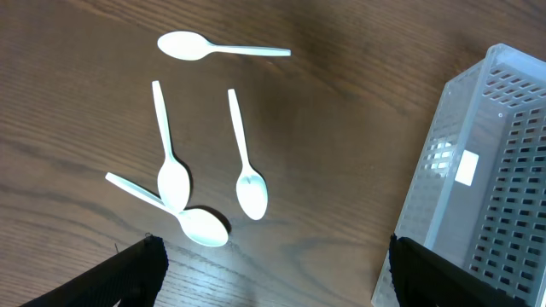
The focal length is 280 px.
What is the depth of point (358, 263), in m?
0.354
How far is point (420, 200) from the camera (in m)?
0.334
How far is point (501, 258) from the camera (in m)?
0.327
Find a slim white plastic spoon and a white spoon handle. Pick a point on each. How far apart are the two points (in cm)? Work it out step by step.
Slim white plastic spoon: at (251, 188), depth ≈ 34.7 cm
White spoon handle: at (156, 89), depth ≈ 35.3 cm
Offset in the image plane ≈ 17.5 cm
Depth offset = 35.3 - 34.7 = 0.6 cm
Distance = √(offset in the image plane² + depth offset²) = √(17.5² + 0.6²) = 17.5 cm
